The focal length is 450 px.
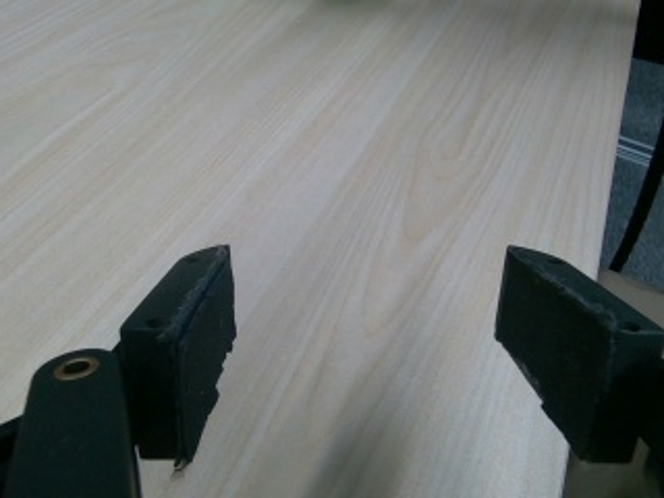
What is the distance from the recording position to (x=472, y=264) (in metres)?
0.171

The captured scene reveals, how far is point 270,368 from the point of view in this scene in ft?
0.470

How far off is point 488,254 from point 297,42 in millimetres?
159

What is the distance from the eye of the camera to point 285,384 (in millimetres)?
141

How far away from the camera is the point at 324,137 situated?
0.675 ft

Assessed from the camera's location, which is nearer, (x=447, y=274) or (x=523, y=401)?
(x=523, y=401)

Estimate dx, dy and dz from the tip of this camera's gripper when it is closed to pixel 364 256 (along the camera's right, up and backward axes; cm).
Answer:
(0.3, 0.5, -5.6)

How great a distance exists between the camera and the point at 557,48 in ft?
0.861

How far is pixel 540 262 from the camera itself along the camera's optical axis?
0.293 ft

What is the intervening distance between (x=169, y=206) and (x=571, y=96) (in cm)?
20.9

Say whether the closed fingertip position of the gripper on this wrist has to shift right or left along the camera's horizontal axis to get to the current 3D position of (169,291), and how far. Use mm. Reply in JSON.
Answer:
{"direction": "left", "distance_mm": 37}

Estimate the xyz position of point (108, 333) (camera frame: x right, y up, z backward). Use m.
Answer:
(-0.073, -0.027, -0.146)

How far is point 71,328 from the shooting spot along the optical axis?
5.76 inches

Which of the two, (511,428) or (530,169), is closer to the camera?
(511,428)

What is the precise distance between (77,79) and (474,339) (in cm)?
21.7

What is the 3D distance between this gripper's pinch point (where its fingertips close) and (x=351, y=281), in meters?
0.050

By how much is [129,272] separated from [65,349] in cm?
3.2

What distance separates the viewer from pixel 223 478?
12.4 centimetres

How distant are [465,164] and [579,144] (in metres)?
0.061

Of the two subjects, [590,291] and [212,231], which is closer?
[590,291]

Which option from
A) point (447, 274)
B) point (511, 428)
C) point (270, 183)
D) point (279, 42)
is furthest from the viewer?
point (279, 42)

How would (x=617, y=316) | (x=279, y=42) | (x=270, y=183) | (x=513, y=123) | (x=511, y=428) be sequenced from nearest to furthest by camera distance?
1. (x=617, y=316)
2. (x=511, y=428)
3. (x=270, y=183)
4. (x=513, y=123)
5. (x=279, y=42)

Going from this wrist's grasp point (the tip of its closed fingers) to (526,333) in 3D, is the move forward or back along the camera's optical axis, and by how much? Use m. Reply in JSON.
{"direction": "back", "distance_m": 0.024}

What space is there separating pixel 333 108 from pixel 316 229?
74mm

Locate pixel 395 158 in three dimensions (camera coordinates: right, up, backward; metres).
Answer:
(0.028, 0.040, -0.201)

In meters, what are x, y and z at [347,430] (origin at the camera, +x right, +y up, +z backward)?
(0.005, -0.054, -0.134)

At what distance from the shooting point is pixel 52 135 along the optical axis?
0.196 metres
